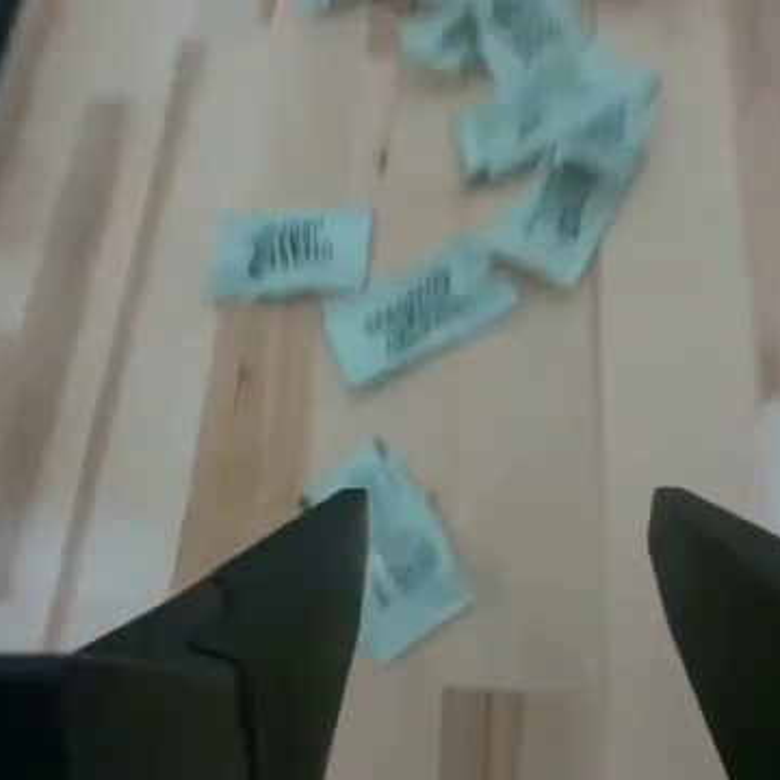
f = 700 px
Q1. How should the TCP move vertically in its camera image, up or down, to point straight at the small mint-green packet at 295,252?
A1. up

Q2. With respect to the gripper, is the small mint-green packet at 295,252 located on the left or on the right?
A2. left

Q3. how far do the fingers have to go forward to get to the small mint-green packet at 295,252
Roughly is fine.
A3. 15 centimeters

